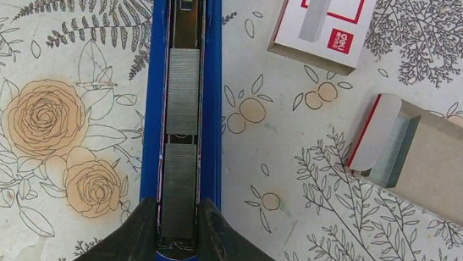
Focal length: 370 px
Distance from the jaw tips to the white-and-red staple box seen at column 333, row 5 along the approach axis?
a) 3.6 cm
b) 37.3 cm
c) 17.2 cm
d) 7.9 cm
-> d)
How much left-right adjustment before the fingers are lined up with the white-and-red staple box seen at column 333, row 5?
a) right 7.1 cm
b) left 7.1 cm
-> a)
